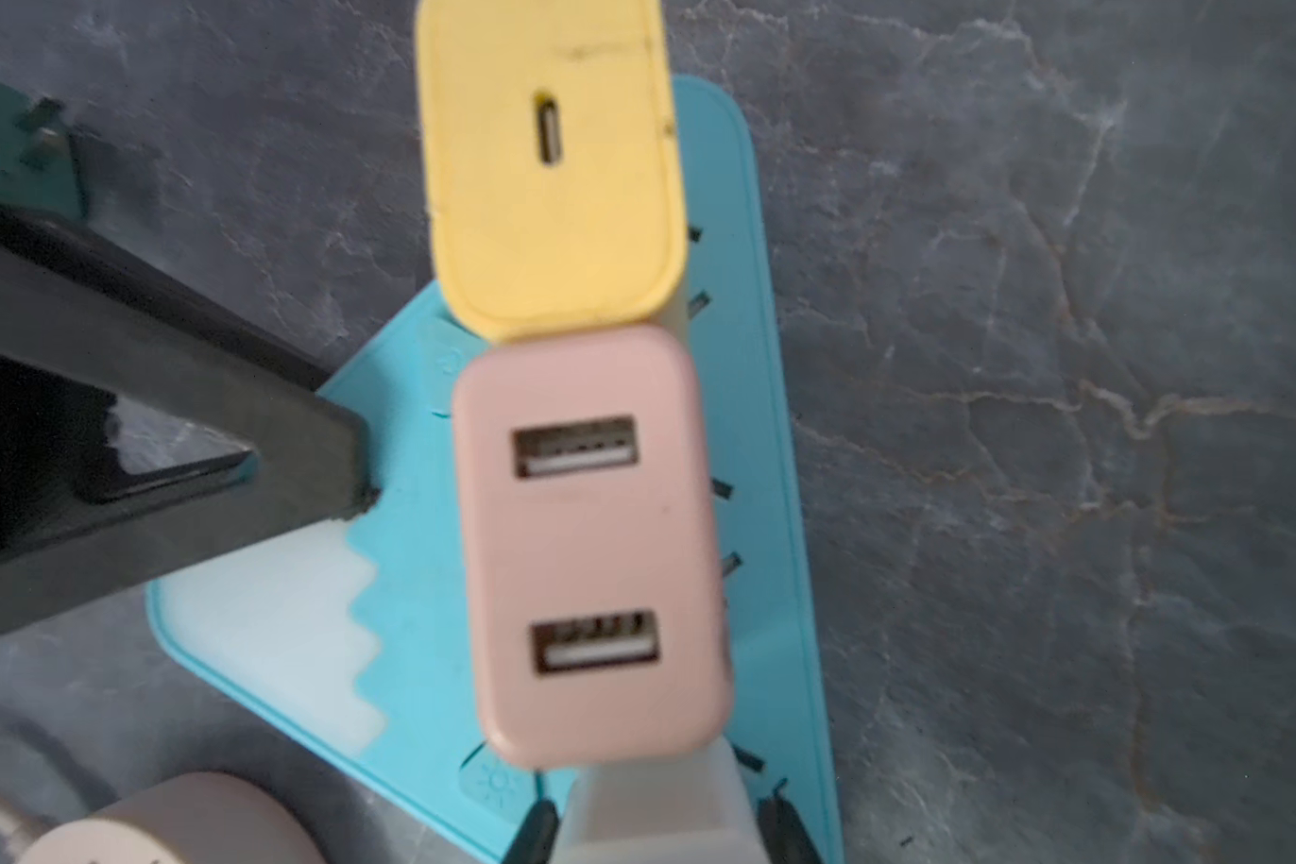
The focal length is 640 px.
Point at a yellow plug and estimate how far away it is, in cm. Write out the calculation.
Pixel: (549, 130)
Opposite edges: (422, 149), (674, 127)
Span in pixels = sqrt((674 - 422)**2 + (149 - 127)**2) = 253 px
Physical span ~ 2.7 cm
Distance = focal length * physical span / span in pixels = 640 * 2.7 / 253 = 6.8 cm
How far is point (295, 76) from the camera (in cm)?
17.3
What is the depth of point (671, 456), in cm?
6.4
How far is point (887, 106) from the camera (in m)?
0.128
